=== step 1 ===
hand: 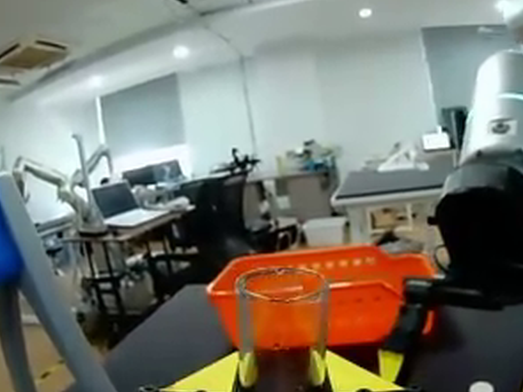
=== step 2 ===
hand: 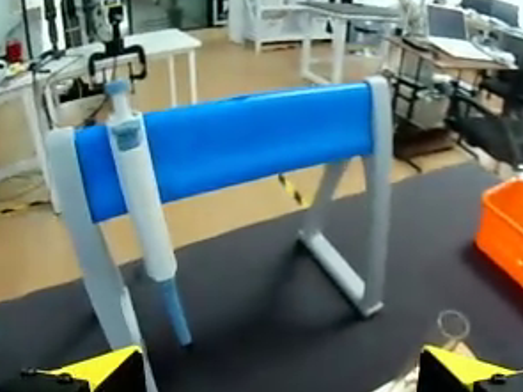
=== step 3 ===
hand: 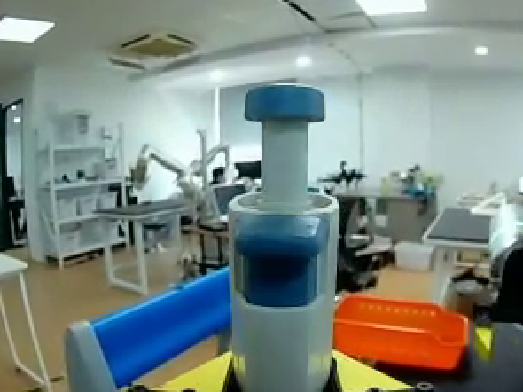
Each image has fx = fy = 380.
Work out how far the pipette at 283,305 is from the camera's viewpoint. 7.3 centimeters
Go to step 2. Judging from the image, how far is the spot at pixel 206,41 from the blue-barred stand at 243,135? 482.7 centimeters
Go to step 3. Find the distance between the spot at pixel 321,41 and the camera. 402.0 centimeters
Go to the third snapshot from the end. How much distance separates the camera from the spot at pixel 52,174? 243.8 centimeters
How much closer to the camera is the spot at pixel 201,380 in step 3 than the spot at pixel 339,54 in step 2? 289.6 centimeters
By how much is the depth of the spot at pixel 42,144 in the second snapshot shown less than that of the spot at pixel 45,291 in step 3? 165.0 centimeters
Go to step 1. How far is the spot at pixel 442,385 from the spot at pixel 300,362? 31.4 centimeters
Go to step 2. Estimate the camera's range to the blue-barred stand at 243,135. 29.7 centimeters
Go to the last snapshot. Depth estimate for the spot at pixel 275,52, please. 439.8 centimeters
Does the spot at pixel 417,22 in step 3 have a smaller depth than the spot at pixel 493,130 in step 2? no
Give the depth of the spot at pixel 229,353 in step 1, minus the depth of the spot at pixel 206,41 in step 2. -417.2 centimeters
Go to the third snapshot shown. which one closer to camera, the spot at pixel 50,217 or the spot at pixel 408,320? the spot at pixel 408,320
